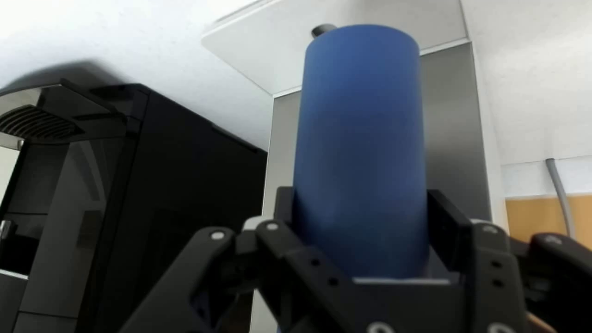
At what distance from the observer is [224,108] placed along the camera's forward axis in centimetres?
40.8

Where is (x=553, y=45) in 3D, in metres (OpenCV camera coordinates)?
(0.204, -0.098, 0.271)

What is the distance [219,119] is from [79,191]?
175 millimetres

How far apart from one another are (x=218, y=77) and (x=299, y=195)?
0.236m

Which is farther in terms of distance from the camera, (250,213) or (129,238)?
(250,213)

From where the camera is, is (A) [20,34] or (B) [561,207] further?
(B) [561,207]

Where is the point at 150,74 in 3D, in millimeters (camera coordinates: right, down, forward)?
(-152, -97, 349)

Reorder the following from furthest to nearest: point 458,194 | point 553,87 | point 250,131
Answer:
point 250,131 > point 553,87 > point 458,194

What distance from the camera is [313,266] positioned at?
0.093 metres

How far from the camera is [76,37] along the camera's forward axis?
301 mm

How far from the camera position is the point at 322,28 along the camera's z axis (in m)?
0.240

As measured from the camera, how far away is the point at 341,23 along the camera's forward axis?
236mm

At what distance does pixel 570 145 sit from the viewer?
0.442 m

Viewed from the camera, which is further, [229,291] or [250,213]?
[250,213]

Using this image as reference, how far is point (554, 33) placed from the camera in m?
0.259

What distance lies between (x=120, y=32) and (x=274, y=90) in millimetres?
139

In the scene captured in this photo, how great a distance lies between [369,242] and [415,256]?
2.2 cm

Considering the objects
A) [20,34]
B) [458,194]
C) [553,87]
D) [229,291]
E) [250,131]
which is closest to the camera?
[229,291]

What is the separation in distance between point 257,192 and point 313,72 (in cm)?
35.6

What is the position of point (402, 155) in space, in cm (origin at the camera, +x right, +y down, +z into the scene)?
(4.5, -0.6, 14.5)

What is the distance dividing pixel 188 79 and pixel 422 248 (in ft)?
0.975

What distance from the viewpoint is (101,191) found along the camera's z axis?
32.7 centimetres

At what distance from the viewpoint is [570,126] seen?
1.295 feet
